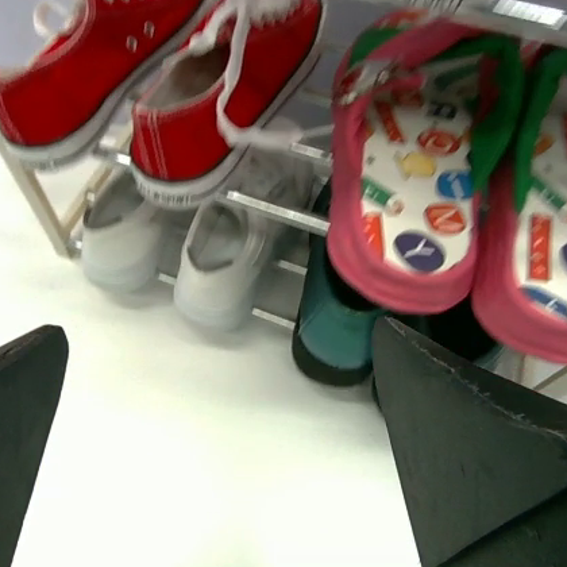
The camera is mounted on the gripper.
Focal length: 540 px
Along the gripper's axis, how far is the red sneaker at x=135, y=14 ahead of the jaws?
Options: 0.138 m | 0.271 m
0.271 m
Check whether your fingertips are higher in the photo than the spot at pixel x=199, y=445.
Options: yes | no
yes
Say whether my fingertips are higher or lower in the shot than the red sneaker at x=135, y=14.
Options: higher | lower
lower
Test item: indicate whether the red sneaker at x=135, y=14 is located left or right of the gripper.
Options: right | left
left
